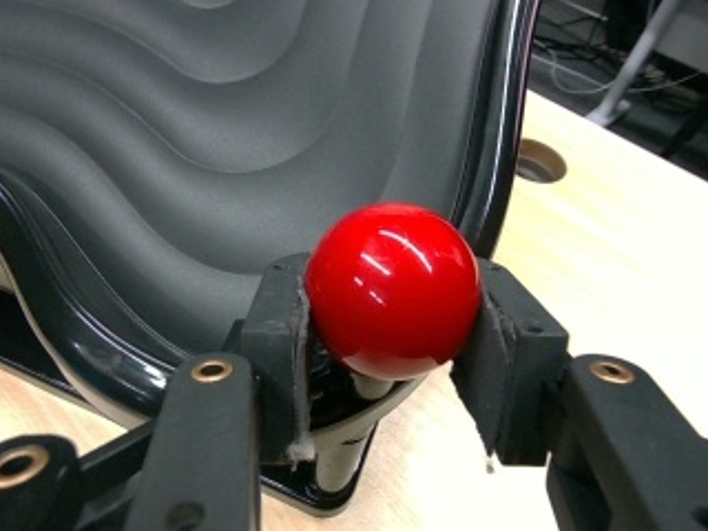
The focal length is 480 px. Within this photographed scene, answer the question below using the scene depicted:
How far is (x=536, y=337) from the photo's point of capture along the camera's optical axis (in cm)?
7.5

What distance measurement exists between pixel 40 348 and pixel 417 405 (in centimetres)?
17.0

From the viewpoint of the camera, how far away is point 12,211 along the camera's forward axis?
0.133m

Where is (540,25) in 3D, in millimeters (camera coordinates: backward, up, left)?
(-1935, 962, -747)

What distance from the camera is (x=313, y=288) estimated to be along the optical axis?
89 millimetres

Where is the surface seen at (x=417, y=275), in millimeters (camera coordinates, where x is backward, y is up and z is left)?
(-83, -2, -11)

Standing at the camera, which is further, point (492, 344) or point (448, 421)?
point (448, 421)

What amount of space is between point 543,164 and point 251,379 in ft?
1.140

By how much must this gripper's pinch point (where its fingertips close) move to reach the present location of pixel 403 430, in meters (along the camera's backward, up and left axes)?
(-0.102, -0.067, -0.017)

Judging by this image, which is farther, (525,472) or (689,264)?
(689,264)

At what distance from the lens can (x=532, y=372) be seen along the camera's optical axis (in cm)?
7.6

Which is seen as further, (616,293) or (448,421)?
(616,293)

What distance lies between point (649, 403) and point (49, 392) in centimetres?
22.3

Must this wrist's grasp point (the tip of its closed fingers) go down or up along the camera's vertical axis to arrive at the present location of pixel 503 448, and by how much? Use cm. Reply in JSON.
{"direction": "down", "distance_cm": 2.4}

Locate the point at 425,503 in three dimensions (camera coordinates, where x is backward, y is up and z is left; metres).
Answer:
(-0.197, -0.097, -0.029)

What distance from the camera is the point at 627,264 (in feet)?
0.976

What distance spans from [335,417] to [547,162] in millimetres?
320

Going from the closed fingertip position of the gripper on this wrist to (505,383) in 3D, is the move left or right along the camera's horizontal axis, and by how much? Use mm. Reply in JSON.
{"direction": "right", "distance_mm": 19}

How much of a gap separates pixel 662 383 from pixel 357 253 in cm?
23.3

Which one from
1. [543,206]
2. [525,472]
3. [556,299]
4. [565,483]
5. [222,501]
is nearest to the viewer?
[222,501]

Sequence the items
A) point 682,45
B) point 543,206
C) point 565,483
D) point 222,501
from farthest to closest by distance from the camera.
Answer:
point 682,45 → point 543,206 → point 565,483 → point 222,501

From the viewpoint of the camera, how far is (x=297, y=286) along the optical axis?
0.091 meters

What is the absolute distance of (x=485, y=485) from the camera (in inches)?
8.06

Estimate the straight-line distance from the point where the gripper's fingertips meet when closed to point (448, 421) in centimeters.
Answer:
13.1

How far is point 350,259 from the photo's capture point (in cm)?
8.5

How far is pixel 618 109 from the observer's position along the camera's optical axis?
5.046 ft

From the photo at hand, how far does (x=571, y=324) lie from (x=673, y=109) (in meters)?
1.798
